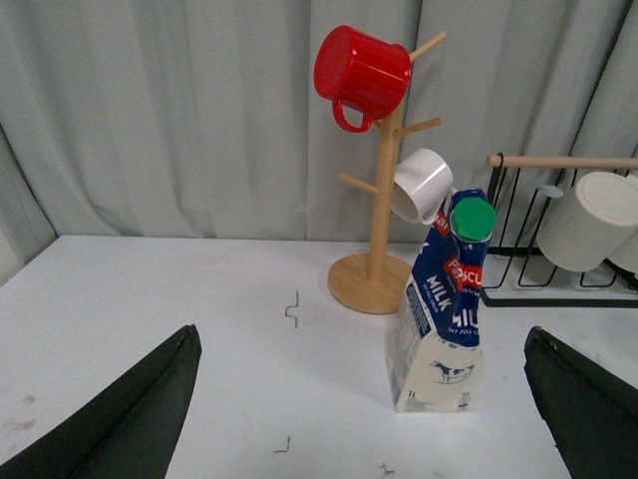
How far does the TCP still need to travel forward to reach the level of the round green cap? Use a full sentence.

The forward offset of the round green cap from the gripper's fingertips along the gripper's axis is 17.8 cm.

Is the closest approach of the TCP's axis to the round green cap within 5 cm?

No

